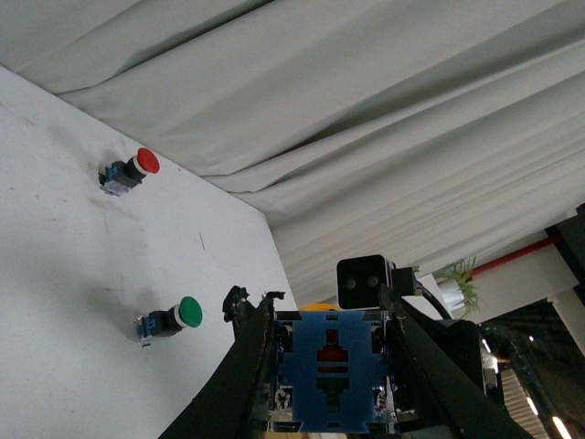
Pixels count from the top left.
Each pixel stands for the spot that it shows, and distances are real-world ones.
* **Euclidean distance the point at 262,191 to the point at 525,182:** 102.3 centimetres
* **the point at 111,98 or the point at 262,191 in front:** The point at 111,98
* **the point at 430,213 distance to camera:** 126.3 centimetres
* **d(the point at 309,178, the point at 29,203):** 59.2 centimetres
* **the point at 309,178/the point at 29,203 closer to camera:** The point at 29,203
